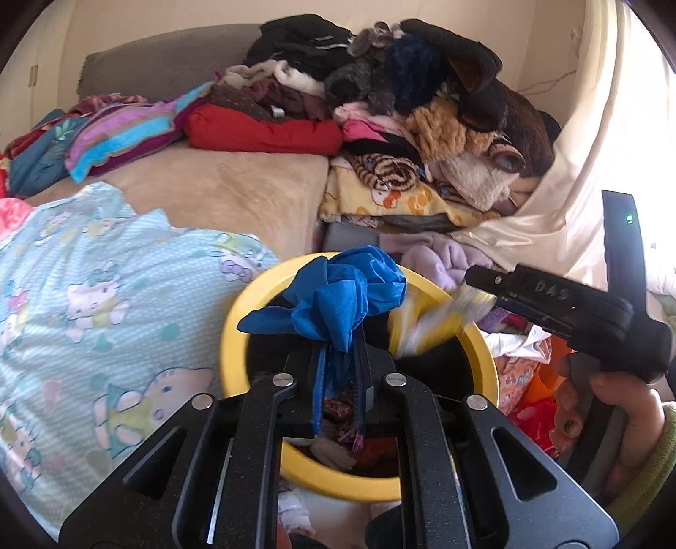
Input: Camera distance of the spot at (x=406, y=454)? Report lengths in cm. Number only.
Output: 5.2
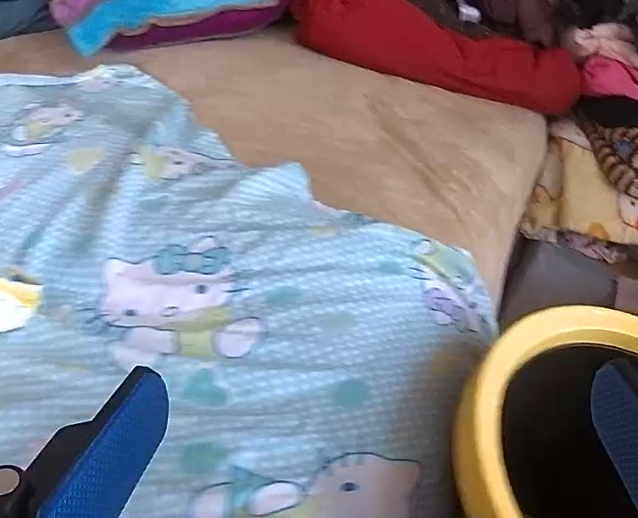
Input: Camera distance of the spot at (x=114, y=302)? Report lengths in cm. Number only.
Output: 31.4
